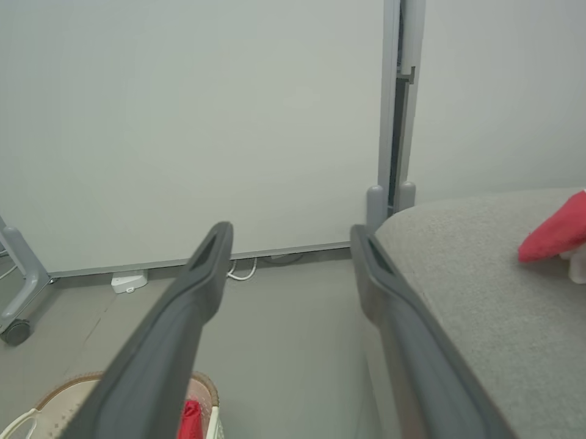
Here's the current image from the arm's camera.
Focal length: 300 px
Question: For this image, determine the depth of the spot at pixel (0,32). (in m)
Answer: About 0.528 meters.

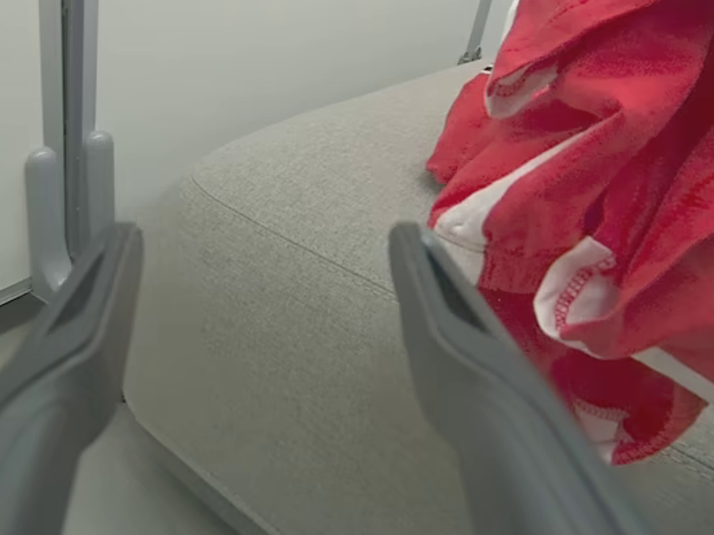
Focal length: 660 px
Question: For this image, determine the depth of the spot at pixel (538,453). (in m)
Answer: About 0.066 meters.

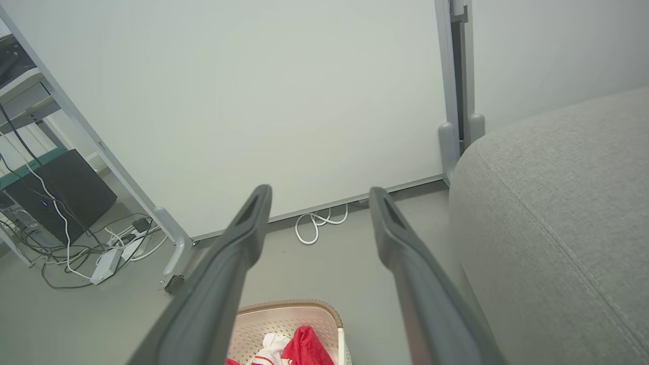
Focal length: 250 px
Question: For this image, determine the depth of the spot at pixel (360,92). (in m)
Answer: About 0.625 meters.

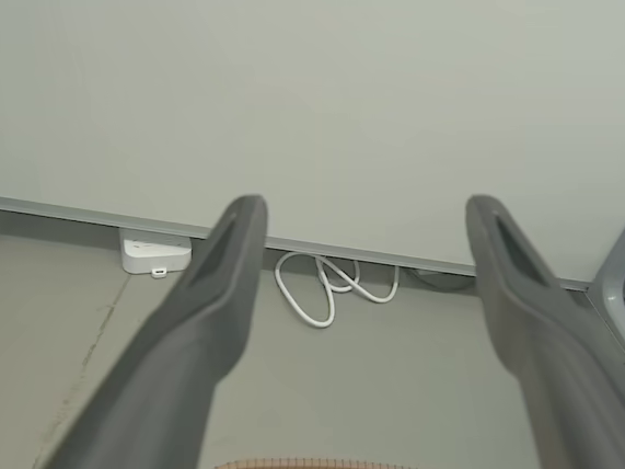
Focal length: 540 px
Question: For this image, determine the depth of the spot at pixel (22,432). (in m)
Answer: About 0.606 meters.

